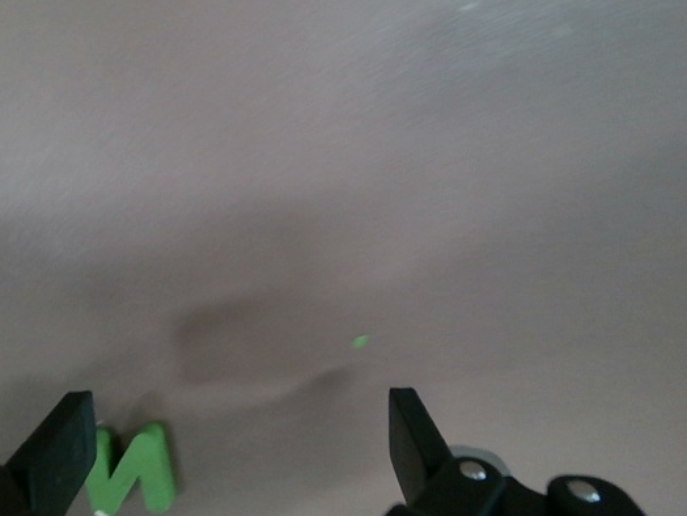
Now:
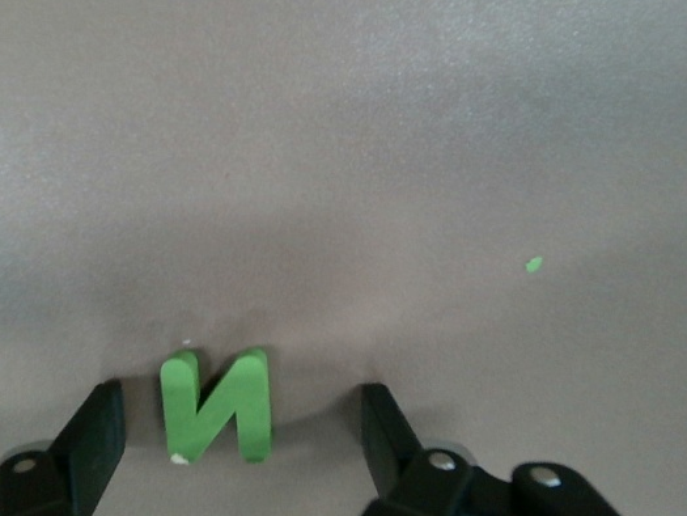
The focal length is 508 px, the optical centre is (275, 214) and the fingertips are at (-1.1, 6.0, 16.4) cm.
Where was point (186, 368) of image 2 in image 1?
[96, 447]
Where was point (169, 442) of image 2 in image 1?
[92, 501]
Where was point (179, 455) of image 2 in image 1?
[101, 510]
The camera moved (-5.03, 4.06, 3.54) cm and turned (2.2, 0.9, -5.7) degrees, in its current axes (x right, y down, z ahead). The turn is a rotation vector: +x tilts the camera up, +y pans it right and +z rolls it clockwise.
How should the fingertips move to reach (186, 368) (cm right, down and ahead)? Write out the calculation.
In image 1: (96, 447)
Lens distortion: small
Corrected for the turn = (96, 447) rotated by (-2.2, -0.9, 5.7) degrees = (60, 453)
Parallax in x = 60 - 186 = -126 px
Pixels from centre = 60 - 275 = -215 px
Depth = (focal length · move right - pixels from centre · move ahead) / parallax = (508 · (-5.03) - (-215) · 3.54) / (-126) = (-2555.24 - (-761.1)) / (-126) = -1794.14 / (-126) = 14.2 cm
Right of the camera = (x - centre x) · depth / focal length = (186 - 275) · 14.2 / 508 = -2.5 cm
Down from the camera = (y - centre y) · depth / focal length = (368 - 214) · 14.2 / 508 = 4.3 cm
From the fingertips = (right, down, depth) - fingertips = (-2.5, 4.3, 14.2) - (-1.1, 6.0, 16.4) = (-1.4, -1.7, -2.2) cm
Between the fingers? no
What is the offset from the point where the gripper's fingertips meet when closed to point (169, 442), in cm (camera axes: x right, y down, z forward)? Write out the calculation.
In image 1: (92, 501)
Lens distortion: small
Corrected for the turn = (92, 501) rotated by (-2.2, -0.9, 5.7) degrees = (49, 508)
Parallax in x = 49 - 169 = -120 px
Pixels from centre = 49 - 275 = -226 px
Depth = (focal length · move right - pixels from centre · move ahead) / parallax = (508 · (-5.03) - (-226) · 3.54) / (-120) = (-2555.24 - (-800.04)) / (-120) = -1755.2 / (-120) = 14.6 cm
Right of the camera = (x - centre x) · depth / focal length = (169 - 275) · 14.6 / 508 = -3.0 cm
Down from the camera = (y - centre y) · depth / focal length = (442 - 214) · 14.6 / 508 = 6.6 cm
From the fingertips = (right, down, depth) - fingertips = (-3.0, 6.6, 14.6) - (-1.1, 6.0, 16.4) = (-1.9, 0.6, -1.8) cm
Between the fingers? maybe
